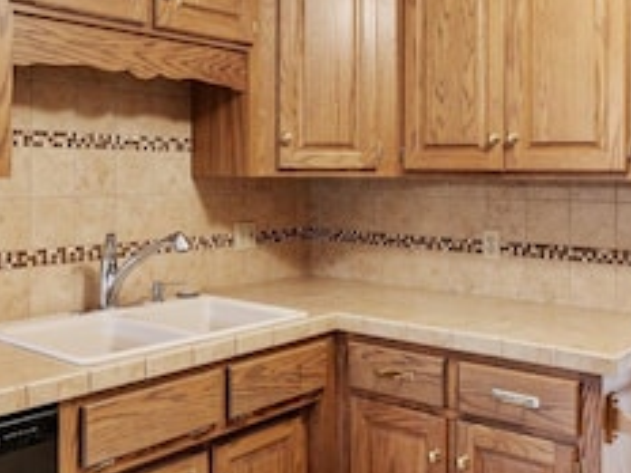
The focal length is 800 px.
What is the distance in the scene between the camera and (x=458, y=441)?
2.36 meters

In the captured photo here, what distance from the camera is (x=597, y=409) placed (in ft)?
6.96

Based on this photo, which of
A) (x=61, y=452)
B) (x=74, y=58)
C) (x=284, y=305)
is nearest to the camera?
(x=61, y=452)

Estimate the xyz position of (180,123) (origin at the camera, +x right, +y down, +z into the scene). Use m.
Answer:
(-0.50, -0.43, 2.96)

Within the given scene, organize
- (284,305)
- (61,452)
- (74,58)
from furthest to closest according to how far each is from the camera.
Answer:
(284,305) > (74,58) > (61,452)

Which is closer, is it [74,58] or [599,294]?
[74,58]

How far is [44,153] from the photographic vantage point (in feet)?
8.24

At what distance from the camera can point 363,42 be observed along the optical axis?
284cm

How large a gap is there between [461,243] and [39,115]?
5.26 ft

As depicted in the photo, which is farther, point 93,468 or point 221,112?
point 221,112

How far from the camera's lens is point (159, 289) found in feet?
9.08

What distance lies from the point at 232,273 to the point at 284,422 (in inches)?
33.5

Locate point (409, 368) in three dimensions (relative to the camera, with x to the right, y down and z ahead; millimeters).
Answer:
(282, 385, 2444)

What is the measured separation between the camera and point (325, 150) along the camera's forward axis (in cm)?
286

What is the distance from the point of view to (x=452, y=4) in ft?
8.82

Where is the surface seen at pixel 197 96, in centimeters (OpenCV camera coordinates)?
(-44, -53, 298)

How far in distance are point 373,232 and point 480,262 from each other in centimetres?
50

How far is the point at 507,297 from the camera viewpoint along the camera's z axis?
9.75ft

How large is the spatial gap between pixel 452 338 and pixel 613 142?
761 millimetres

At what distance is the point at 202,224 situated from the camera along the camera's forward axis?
3067 millimetres

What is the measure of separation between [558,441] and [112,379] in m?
1.17

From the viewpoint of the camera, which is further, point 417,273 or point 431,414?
point 417,273

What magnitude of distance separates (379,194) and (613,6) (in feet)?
4.17
